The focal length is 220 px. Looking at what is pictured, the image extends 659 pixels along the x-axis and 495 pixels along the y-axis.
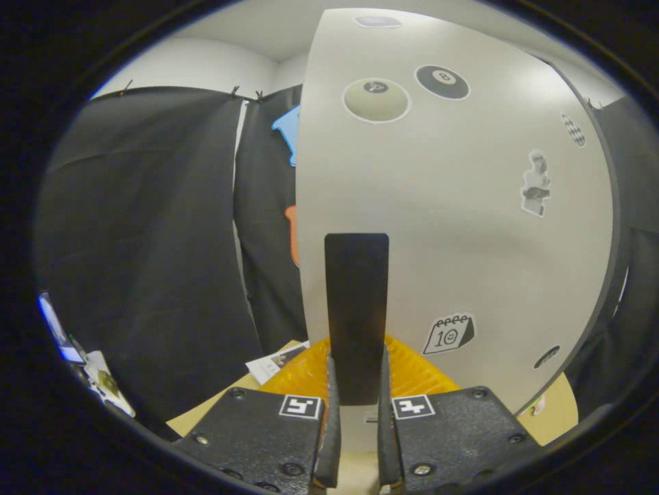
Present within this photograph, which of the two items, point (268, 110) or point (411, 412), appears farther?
point (268, 110)

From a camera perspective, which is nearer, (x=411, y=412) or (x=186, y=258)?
(x=411, y=412)

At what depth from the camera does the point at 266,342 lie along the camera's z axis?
97.1 centimetres

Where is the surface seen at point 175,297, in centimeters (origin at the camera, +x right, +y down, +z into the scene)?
(-63.3, 22.2, 70.8)

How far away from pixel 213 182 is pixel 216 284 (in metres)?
0.476

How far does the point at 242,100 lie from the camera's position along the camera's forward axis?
0.787 metres

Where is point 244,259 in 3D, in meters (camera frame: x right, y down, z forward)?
(-0.387, 0.060, 0.946)

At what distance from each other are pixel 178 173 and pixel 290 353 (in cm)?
87.5

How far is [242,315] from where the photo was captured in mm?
900

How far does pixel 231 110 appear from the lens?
0.766 meters

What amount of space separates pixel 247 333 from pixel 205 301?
265mm

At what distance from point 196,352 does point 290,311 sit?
0.519 m

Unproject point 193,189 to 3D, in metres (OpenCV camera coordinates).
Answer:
(-0.559, -0.264, 0.739)

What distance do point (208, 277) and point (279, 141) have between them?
2.332 feet

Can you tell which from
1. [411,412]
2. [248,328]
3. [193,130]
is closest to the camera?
[411,412]

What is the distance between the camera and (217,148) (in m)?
0.773

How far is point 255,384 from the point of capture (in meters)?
0.592

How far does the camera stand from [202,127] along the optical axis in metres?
0.701

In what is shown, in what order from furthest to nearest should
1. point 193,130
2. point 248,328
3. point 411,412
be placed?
point 248,328, point 193,130, point 411,412

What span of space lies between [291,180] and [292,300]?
1.783ft

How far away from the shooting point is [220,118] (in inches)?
29.21

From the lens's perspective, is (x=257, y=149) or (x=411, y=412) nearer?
(x=411, y=412)

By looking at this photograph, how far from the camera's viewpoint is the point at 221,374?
2.632 ft
